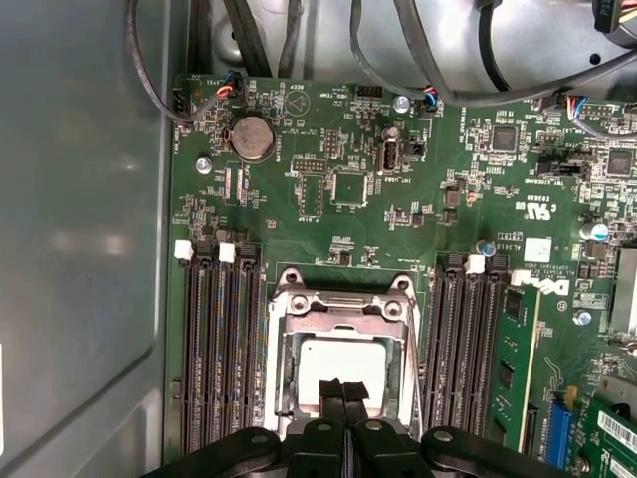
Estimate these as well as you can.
Looking at the grey case wall at pixel (x=79, y=250) and the cpu cover at pixel (x=340, y=310), the camera sits closer to the grey case wall.
Along the camera's viewing axis, the spot at (x=291, y=48) is 20 centimetres out.
The distance between the lens and the green motherboard at pixel (x=328, y=149) is 19 centimetres.
The depth of the spot at (x=451, y=317) is 20 centimetres.
The range from the camera to the spot at (x=457, y=389) is 20 centimetres.
The spot at (x=127, y=328) appears at a camera distance of 17 centimetres.
